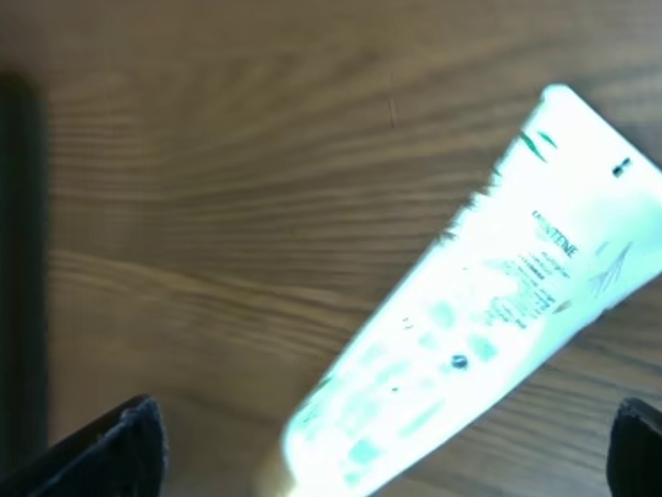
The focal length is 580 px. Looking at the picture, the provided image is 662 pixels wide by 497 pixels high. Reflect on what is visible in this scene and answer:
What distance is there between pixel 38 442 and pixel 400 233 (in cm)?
35.0

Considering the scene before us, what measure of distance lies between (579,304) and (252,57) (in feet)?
0.687

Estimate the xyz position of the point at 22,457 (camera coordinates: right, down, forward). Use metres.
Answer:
(-0.224, 0.152, 0.449)

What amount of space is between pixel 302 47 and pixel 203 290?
0.152m

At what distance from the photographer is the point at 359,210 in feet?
0.915

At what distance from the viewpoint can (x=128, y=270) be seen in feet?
1.274

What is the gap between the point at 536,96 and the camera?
22.3cm

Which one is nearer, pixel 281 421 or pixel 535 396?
pixel 535 396

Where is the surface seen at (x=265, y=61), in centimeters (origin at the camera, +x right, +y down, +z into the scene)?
(-3.4, -10.0, 30.5)

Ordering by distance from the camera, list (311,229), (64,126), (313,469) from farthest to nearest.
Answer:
(64,126) > (311,229) > (313,469)

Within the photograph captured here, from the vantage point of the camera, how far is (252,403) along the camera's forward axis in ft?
1.092

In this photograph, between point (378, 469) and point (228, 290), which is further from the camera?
point (228, 290)

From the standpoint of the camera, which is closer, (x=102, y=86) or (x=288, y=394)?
(x=288, y=394)

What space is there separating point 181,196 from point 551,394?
23.3 centimetres

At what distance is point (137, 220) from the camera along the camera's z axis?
378 mm

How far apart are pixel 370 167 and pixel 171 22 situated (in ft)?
0.541

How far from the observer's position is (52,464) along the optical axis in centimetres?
7.4

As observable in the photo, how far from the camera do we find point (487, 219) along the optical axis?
8.43 inches

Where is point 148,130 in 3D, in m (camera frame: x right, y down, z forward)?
(-0.112, -0.074, 0.365)

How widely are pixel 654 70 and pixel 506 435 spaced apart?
16.0cm

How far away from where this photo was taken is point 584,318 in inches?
8.16

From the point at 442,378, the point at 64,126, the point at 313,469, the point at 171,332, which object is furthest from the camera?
the point at 64,126

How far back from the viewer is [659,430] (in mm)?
77
